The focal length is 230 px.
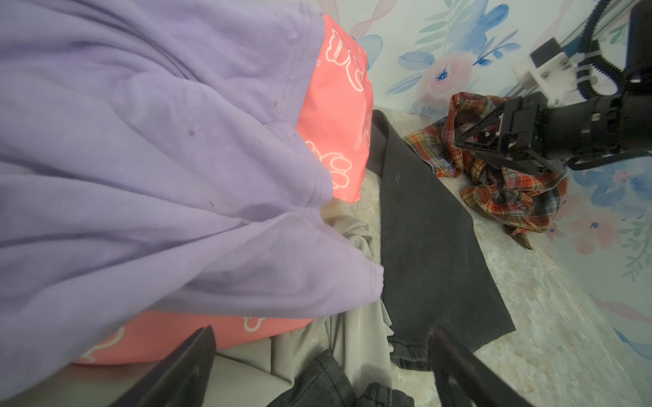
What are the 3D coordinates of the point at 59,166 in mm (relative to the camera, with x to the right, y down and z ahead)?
(-117, -18, 101)

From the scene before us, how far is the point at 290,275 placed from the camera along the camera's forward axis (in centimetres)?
16.8

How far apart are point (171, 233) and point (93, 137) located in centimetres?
5.4

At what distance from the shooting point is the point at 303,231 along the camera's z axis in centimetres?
20.0

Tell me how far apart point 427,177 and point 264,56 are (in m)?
0.328

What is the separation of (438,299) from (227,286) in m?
0.273

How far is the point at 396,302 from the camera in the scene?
10.58 inches

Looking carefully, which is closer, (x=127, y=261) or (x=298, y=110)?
(x=127, y=261)

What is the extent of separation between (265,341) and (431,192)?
0.344 metres

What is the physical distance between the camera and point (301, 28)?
0.187 meters

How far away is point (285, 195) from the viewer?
206 millimetres

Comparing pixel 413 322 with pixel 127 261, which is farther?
pixel 413 322

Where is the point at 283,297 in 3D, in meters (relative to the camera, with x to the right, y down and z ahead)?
(-0.026, 0.058, 0.158)

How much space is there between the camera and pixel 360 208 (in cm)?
33.3

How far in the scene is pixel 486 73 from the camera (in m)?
0.544

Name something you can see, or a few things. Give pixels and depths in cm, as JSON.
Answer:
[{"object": "beige garment", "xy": [356, 247], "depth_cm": 23.6}]

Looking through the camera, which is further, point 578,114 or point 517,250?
point 517,250

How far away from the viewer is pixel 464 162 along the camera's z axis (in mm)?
480
